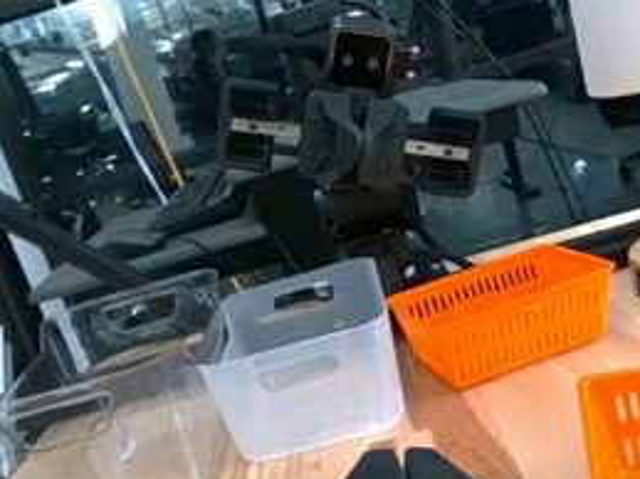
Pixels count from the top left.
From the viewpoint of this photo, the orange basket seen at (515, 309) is 59.6 centimeters away.
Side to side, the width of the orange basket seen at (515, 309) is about 15.5 centimeters.
